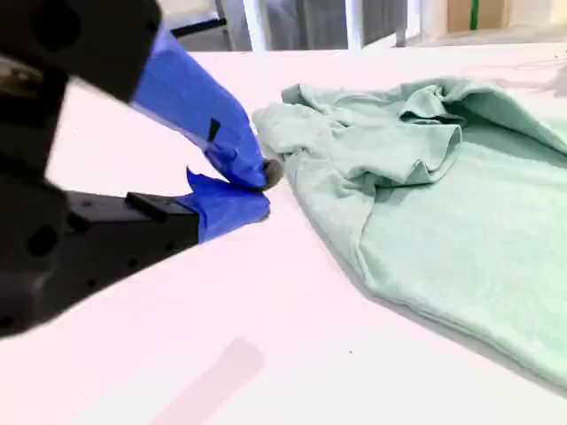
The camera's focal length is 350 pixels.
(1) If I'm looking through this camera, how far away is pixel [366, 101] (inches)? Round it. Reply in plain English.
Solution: Estimated at 6 inches.
